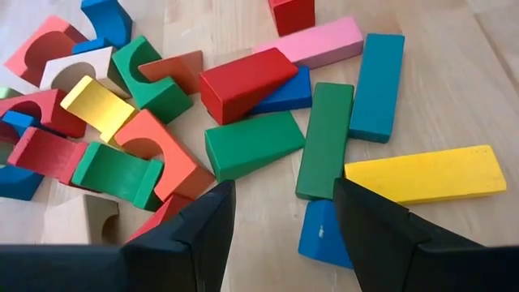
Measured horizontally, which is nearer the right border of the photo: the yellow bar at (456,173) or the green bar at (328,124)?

The yellow bar

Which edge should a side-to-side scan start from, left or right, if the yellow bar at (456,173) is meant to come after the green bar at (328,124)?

Left

